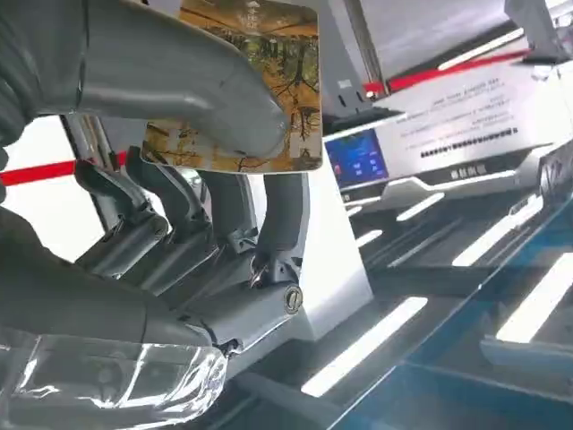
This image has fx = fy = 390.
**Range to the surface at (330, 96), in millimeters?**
Roughly 1443mm.

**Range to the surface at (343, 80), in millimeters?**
Roughly 1487mm.

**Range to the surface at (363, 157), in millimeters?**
Roughly 7897mm.

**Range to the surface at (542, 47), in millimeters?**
Roughly 2882mm.

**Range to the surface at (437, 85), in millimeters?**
Roughly 7139mm.

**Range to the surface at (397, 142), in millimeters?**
Roughly 7796mm.

